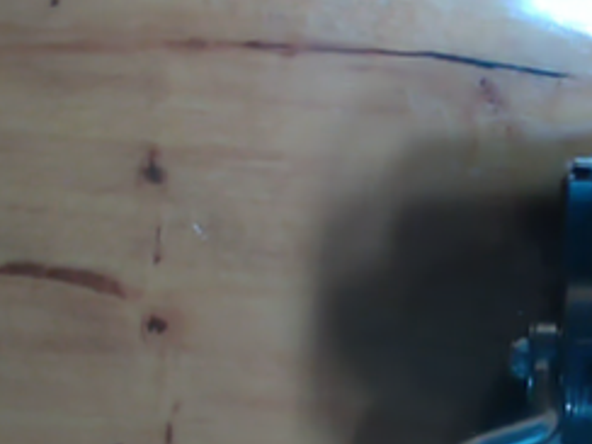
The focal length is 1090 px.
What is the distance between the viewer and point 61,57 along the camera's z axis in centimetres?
52.9

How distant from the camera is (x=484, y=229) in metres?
0.503

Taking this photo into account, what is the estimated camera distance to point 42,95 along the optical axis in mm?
535

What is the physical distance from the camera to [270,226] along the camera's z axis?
1.719 feet

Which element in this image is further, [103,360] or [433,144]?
[103,360]

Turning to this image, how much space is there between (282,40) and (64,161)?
118 mm

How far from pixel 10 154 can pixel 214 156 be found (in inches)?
3.75

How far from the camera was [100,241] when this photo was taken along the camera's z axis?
542mm

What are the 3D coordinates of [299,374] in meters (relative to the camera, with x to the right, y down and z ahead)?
(0.002, 0.073, 0.535)

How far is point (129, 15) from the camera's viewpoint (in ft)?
1.703

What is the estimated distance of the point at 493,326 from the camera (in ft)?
1.674

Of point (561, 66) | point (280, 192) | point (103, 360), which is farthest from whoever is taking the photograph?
point (103, 360)

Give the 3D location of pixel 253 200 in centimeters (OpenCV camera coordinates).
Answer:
(-1.9, -1.0, 52.3)

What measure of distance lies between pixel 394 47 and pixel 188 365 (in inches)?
7.18

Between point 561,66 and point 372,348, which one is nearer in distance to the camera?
point 561,66

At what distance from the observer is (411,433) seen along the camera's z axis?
20.82 inches

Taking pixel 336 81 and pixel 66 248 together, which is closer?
pixel 336 81

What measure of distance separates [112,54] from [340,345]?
17.0cm

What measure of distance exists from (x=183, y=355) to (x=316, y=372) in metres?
0.065

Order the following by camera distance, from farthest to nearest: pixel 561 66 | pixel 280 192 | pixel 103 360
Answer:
pixel 103 360 > pixel 280 192 > pixel 561 66

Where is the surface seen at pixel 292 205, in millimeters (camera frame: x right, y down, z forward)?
(-2, -8, 520)

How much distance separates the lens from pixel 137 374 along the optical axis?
55.2 centimetres
